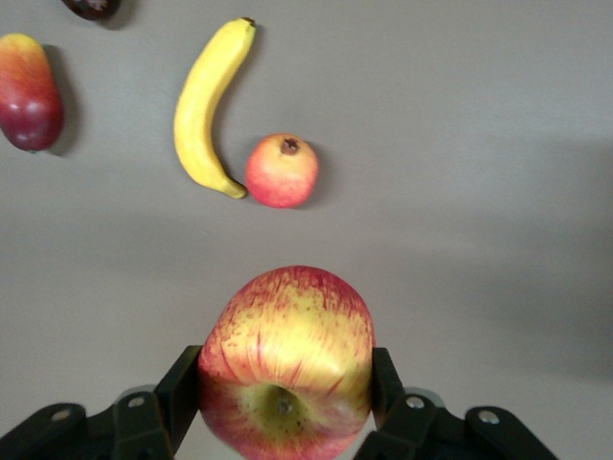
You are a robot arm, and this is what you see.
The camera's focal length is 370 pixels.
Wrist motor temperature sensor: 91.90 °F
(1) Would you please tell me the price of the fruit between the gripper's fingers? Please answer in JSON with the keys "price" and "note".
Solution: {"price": null, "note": "Sorry, the price can't be told from the photo."}
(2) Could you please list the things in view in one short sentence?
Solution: I can see a large red and yellow apple in a black gripper, a banana, a small round reddish fruit, a red and yellow mango-like fruit, and part of a dark round object on a grey surface.
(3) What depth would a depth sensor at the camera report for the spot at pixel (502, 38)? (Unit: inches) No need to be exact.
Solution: 16in
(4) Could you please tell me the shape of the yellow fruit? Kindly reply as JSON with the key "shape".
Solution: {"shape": "long and curved"}
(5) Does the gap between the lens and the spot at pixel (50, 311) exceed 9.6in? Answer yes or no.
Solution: yes
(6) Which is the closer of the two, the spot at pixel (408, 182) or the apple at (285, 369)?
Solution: the apple at (285, 369)
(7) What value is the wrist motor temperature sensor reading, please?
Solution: It reads 91.90 °F.
